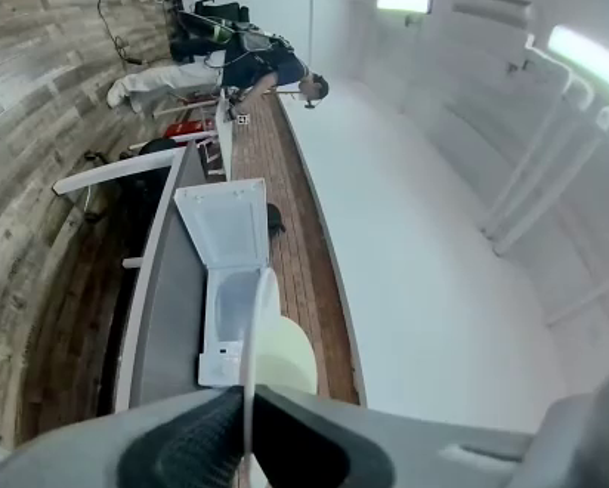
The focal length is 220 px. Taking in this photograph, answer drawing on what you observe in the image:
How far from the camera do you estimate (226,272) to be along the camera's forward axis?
0.831 metres

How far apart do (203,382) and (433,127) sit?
3494 mm

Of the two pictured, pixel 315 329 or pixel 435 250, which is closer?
pixel 315 329

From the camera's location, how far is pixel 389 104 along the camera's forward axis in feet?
11.415

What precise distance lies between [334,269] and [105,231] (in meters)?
1.474

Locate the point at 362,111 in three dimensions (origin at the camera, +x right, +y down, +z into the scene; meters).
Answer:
(0.884, -1.889, 3.107)

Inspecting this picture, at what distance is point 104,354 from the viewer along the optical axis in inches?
32.66

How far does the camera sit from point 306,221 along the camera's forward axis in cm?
172.9

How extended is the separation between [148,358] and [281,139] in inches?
105.92

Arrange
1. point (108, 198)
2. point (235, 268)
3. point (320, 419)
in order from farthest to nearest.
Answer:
point (108, 198)
point (235, 268)
point (320, 419)

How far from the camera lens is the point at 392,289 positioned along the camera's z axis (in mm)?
1279

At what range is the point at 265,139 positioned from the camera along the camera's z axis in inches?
100.83

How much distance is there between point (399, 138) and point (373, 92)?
6.123 ft

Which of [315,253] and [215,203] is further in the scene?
[315,253]

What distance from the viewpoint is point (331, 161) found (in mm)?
2086

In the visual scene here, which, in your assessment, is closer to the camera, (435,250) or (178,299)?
(178,299)

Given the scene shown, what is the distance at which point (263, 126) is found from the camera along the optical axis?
282.3cm

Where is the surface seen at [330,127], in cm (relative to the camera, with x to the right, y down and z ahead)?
(33.8, -136.1, 259.5)

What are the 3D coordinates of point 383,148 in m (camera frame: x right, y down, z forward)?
(0.860, -1.019, 2.384)

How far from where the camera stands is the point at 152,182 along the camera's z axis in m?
1.138

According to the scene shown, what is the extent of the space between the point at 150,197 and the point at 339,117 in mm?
2553

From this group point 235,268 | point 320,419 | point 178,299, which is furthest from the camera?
point 235,268

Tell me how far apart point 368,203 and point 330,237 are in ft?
1.636
